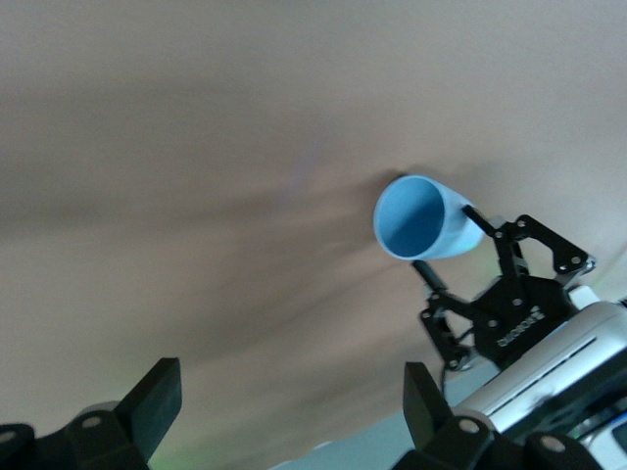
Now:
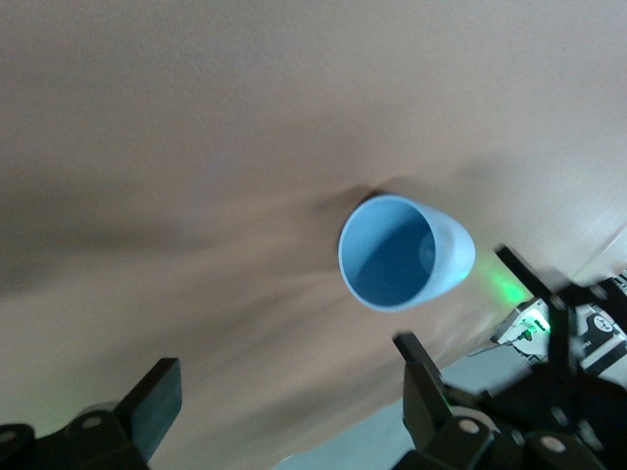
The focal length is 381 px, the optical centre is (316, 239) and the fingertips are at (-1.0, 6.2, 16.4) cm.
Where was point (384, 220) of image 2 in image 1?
[412, 194]
